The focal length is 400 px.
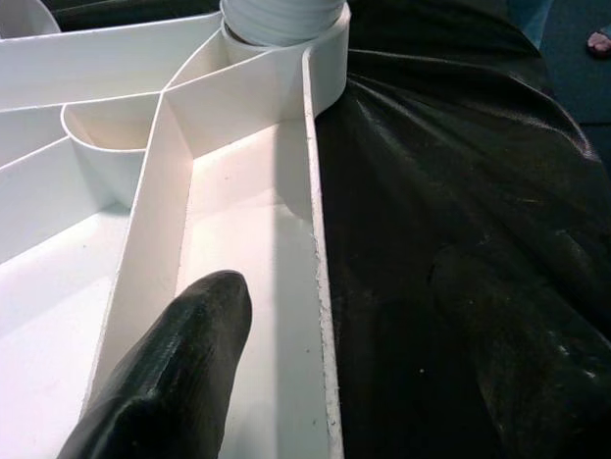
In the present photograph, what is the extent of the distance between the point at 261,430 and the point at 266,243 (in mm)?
69

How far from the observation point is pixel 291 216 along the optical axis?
16.4 centimetres

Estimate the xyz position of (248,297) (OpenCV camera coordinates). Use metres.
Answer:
(-0.014, 0.017, 0.102)

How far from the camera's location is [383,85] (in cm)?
21.7

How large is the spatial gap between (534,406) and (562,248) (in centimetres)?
10.7

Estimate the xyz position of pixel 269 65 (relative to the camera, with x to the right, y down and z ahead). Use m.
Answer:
(-0.017, -0.075, 0.183)

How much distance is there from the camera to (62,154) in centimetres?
16.6

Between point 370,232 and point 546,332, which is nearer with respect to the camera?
point 546,332

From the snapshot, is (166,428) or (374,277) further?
(374,277)

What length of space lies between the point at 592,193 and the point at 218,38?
0.19 meters

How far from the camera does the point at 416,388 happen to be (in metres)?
0.12

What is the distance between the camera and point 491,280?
0.08 meters

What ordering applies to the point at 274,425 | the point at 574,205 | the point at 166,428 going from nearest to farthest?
the point at 166,428 < the point at 274,425 < the point at 574,205

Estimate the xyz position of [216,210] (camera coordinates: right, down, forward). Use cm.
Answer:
(-4.0, -0.8, 17.9)

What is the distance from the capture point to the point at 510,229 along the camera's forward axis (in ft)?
0.51

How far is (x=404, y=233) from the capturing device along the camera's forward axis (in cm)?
15.7

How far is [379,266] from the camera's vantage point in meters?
0.15

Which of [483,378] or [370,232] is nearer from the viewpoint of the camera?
[483,378]

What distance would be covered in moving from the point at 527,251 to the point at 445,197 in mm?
38

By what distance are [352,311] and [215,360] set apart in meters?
0.08

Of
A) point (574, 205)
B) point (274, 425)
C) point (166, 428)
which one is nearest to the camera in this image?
point (166, 428)

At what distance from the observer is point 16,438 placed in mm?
129

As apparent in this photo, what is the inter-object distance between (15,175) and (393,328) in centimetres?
16.0
